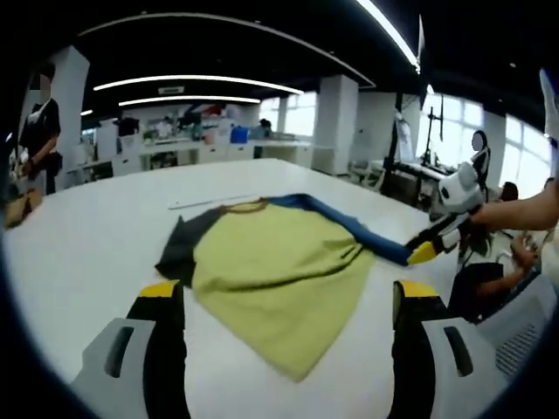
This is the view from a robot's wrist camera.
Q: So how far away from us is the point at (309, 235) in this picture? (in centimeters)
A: 37.6 cm
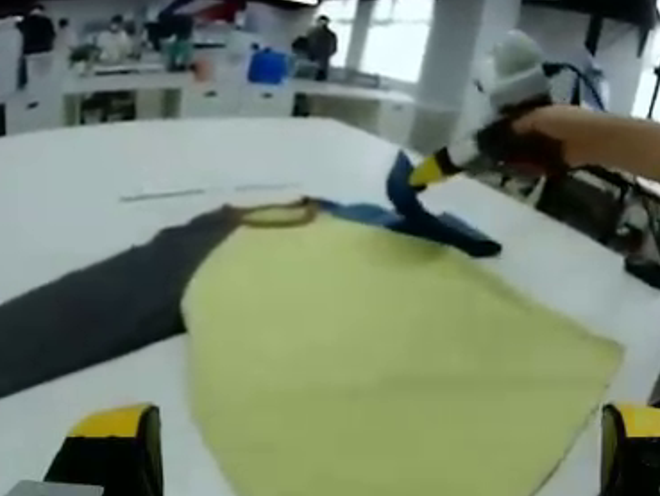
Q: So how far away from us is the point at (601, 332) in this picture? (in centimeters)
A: 33.4 cm
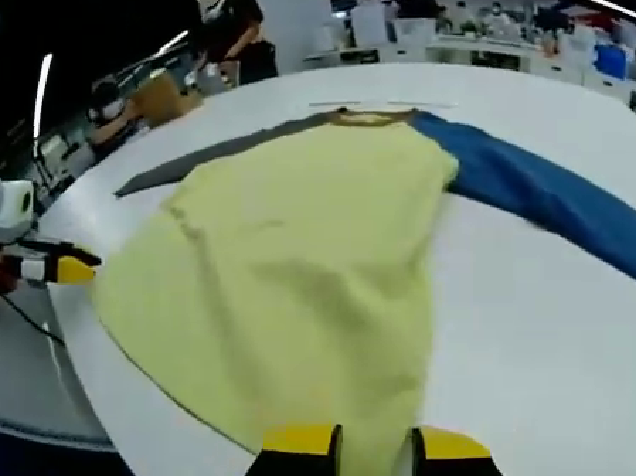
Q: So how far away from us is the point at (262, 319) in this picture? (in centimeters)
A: 16.8 cm
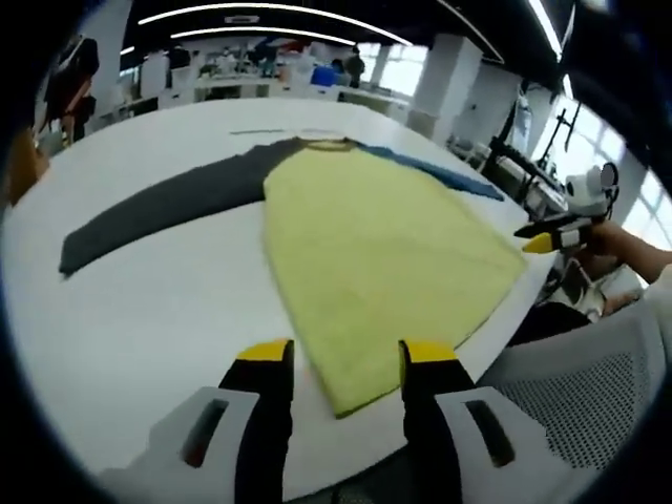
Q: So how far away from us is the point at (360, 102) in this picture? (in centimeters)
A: 271.9 cm
